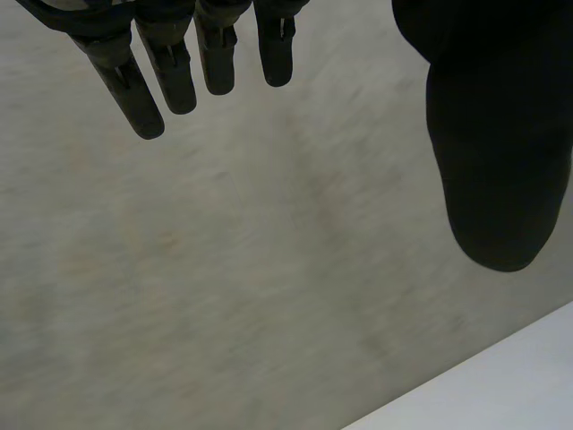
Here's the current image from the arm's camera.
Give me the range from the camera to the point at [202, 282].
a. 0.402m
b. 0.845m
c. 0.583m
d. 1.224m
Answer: c
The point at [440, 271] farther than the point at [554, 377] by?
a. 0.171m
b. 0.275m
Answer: a
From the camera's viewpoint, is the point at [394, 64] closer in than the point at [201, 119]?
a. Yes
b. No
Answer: b
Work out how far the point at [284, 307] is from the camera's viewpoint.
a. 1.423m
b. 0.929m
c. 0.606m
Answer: c
